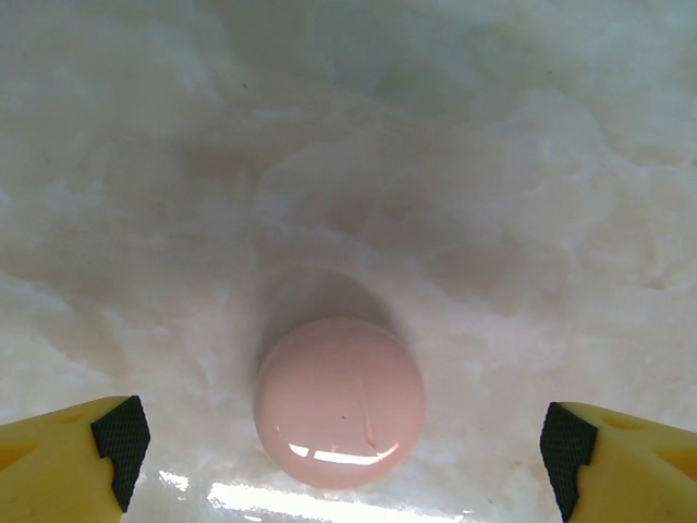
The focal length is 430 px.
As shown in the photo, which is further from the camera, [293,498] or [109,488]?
[293,498]

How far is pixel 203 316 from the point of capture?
0.424 feet

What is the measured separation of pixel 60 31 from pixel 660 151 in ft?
0.627

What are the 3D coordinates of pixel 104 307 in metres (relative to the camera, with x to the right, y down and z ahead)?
(-0.070, 0.013, 0.125)

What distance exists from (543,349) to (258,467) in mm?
102

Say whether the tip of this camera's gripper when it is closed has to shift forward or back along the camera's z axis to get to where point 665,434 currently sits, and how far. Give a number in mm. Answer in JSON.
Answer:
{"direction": "back", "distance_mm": 17}

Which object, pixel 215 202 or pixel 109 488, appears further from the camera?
pixel 215 202

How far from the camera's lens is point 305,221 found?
5.16 inches

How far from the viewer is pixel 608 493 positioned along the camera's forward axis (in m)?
0.074

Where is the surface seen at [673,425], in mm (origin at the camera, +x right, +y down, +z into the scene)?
(120, 58, 153)

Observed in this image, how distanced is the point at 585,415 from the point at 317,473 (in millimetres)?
70

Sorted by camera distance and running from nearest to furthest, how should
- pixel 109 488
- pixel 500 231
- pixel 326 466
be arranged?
pixel 109 488 < pixel 326 466 < pixel 500 231

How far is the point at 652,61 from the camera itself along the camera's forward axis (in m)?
0.142

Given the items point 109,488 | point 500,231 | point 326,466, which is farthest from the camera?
point 500,231

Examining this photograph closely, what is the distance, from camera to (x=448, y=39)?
5.21 inches

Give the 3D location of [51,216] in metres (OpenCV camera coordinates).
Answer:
(-0.083, -0.014, 0.122)

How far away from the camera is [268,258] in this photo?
13.1 centimetres

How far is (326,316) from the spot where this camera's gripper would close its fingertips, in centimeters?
4.4

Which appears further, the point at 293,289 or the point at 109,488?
the point at 293,289

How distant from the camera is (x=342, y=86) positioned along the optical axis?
130 millimetres

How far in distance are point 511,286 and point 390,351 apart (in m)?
0.050

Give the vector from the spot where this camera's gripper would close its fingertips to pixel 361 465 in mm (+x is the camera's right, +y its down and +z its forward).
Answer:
(5, 22, 25)

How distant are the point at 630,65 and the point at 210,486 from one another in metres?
0.193

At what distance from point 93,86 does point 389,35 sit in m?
0.088

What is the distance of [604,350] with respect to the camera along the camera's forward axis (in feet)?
0.483

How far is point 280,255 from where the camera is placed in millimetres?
131

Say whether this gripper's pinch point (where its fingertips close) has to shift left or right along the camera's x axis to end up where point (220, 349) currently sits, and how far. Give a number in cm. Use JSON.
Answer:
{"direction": "left", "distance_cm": 3.8}
